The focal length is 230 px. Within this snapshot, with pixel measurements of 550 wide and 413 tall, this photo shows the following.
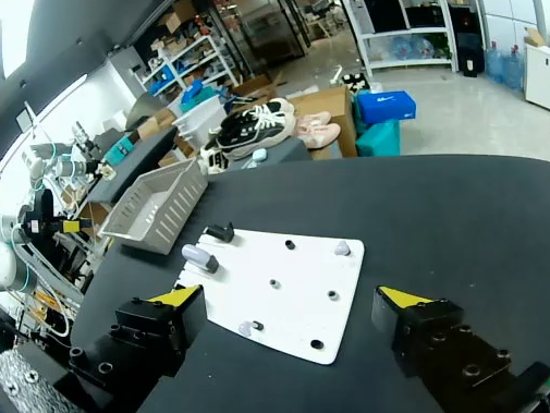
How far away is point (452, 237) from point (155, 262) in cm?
55.7

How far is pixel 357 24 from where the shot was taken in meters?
2.035

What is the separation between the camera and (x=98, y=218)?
270.2cm

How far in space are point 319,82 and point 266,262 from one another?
124.33 inches

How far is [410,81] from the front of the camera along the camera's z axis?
6.553 feet

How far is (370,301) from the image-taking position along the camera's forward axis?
22.7 centimetres

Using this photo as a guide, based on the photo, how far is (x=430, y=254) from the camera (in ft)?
0.739

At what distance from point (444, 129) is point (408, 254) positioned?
1701 mm

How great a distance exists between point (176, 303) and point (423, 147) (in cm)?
169.8

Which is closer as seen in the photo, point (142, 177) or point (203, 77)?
point (142, 177)

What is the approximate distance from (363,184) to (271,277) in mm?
201

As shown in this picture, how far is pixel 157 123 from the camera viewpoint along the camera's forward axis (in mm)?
2087

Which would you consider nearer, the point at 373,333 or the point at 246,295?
the point at 373,333

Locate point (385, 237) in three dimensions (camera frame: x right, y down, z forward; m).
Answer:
(0.142, 0.040, 0.272)

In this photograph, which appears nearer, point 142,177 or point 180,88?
point 142,177

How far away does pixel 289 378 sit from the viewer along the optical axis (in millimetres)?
207

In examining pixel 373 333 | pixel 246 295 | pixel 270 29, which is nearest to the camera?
pixel 373 333

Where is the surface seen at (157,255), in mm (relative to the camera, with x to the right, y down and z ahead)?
(-275, 114, 478)

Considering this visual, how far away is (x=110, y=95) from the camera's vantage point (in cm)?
356.6

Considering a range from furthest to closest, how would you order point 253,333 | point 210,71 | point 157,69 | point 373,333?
point 157,69, point 210,71, point 253,333, point 373,333

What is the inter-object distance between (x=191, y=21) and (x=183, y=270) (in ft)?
12.524

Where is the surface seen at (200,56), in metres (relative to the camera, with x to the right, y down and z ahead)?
(-1.283, -2.500, 3.108)

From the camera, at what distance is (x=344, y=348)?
20.6 cm
